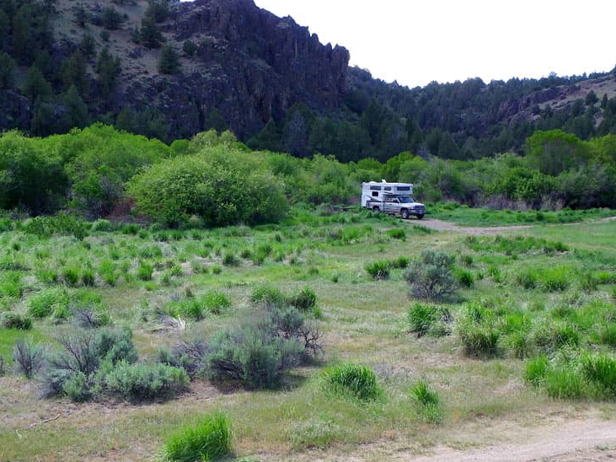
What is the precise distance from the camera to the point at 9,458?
6059 mm

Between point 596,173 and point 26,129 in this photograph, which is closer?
point 596,173

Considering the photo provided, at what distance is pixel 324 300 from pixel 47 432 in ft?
31.1

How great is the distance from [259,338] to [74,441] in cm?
329

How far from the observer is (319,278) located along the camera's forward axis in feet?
62.8

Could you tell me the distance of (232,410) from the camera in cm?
747

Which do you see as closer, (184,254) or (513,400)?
(513,400)

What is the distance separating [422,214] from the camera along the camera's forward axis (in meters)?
44.4

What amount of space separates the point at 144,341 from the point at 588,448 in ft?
25.6

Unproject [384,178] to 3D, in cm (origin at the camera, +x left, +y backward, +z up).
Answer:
(-911, -7080, 626)

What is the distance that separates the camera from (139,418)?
725 centimetres

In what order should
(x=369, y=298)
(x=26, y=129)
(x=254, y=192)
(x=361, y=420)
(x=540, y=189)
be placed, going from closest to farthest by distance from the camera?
(x=361, y=420)
(x=369, y=298)
(x=254, y=192)
(x=540, y=189)
(x=26, y=129)

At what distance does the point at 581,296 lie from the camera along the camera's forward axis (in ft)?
48.8

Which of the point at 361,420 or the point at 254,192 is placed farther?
the point at 254,192

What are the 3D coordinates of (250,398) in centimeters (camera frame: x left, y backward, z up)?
(78, -810, -227)

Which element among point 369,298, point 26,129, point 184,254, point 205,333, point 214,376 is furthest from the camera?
point 26,129

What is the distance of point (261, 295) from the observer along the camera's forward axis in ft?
46.7

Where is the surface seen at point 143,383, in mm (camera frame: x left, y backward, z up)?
(2196, -7975, -2032)

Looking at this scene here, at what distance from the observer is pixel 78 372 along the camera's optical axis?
323 inches

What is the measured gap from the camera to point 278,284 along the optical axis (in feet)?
58.8

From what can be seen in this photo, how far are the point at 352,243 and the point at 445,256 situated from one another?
1152 cm

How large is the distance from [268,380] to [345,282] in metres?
9.96

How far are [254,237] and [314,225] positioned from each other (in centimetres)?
760
